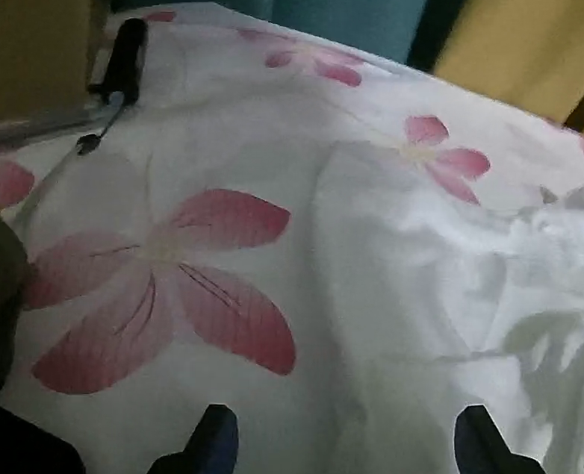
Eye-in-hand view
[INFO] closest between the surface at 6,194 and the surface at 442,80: The surface at 6,194
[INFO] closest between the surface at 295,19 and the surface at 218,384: The surface at 218,384
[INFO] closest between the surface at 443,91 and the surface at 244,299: The surface at 244,299
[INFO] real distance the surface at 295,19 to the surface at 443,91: 0.122 metres
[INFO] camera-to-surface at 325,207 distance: 0.199 metres
